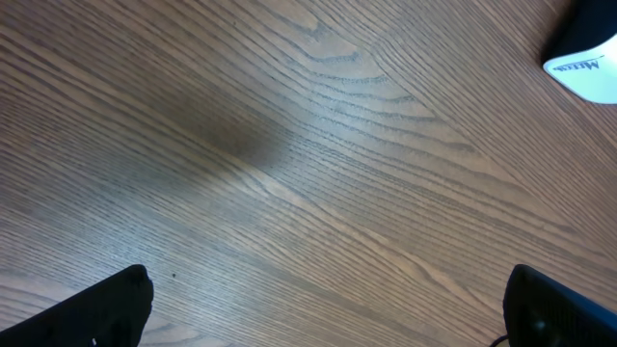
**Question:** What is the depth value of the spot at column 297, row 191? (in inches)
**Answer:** 10.6 in

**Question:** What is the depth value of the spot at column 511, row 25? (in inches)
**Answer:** 10.6 in

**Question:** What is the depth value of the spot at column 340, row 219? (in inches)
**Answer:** 11.3 in

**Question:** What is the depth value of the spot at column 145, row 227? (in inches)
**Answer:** 9.9 in

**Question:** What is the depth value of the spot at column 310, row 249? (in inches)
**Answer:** 11.4 in

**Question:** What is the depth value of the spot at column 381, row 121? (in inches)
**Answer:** 10.6 in

